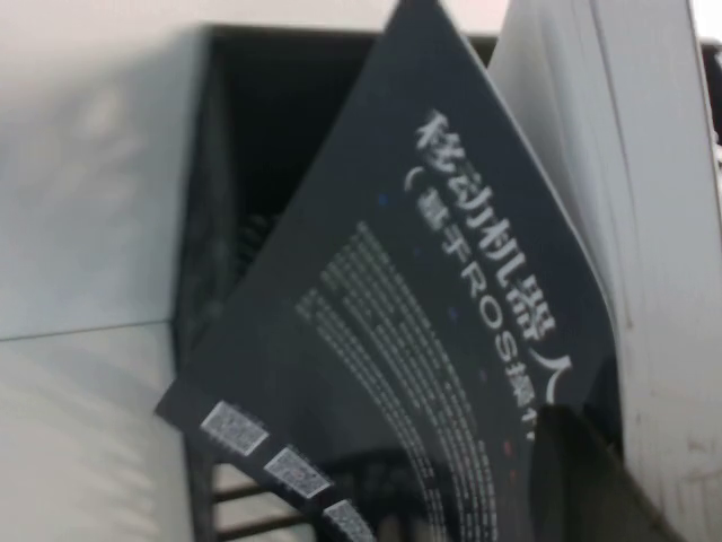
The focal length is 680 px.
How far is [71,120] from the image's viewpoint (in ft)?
1.08

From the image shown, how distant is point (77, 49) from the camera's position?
0.30 meters

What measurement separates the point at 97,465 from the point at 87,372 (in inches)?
2.62

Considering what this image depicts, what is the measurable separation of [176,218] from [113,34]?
144 mm

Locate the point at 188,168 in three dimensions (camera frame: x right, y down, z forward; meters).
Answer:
(-0.095, -0.063, 0.388)

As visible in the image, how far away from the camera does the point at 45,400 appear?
461 millimetres

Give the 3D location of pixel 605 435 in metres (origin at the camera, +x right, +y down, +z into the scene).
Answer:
(0.040, 0.025, 0.109)

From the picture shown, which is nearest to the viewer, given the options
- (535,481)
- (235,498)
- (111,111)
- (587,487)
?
(587,487)

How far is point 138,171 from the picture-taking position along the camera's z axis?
37.5 centimetres

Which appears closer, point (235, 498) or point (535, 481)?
point (535, 481)

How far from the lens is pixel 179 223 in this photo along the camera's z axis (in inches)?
16.86

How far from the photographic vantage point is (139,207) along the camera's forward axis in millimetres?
402

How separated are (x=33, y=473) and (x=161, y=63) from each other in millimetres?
278

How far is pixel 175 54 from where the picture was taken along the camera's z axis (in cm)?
31.6

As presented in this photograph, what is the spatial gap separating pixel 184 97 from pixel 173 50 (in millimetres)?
31

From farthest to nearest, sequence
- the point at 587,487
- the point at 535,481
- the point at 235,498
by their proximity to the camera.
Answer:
the point at 235,498
the point at 535,481
the point at 587,487

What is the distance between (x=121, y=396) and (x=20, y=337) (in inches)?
3.24

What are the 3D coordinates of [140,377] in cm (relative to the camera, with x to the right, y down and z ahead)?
(-15.4, 7.0, 48.8)

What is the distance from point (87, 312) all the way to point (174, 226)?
107mm

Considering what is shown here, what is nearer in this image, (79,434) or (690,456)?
(690,456)

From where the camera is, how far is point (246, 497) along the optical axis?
1.498ft

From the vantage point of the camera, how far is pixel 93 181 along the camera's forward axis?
0.37 m
